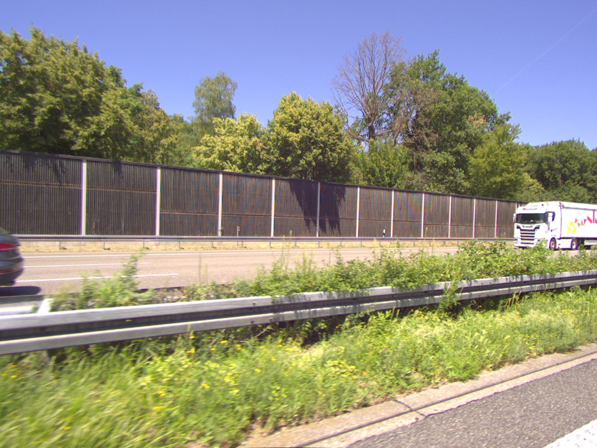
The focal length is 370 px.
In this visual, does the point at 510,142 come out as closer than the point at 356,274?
No

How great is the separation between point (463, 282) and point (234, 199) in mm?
20903

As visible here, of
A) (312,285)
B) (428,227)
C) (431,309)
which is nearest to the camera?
(312,285)

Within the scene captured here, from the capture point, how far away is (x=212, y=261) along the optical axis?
13.3 meters

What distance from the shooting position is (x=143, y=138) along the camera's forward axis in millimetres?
42539

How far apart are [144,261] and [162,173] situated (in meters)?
16.8

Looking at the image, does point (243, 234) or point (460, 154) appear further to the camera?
point (460, 154)

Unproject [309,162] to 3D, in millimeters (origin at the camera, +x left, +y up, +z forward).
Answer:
(-831, 4369, 27351)

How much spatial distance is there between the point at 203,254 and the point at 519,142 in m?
40.8

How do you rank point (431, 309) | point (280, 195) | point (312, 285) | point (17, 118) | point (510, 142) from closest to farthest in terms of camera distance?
1. point (312, 285)
2. point (431, 309)
3. point (17, 118)
4. point (280, 195)
5. point (510, 142)

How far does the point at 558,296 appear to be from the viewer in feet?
21.8

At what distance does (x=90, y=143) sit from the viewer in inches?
902

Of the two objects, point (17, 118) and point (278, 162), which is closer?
point (17, 118)

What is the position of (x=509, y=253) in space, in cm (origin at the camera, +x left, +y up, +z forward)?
(-383, -51, 674)

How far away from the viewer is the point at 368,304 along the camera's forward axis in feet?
15.5

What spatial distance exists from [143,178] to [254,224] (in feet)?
25.8

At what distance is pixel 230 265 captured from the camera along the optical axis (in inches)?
479

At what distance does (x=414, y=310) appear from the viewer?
4.93 m

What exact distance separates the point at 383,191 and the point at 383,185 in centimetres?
54

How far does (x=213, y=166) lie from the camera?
28.4m

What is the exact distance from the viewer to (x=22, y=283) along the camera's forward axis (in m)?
6.30

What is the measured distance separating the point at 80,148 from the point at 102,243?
1881 centimetres

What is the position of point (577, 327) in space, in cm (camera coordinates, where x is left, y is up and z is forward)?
(-393, -140, 524)
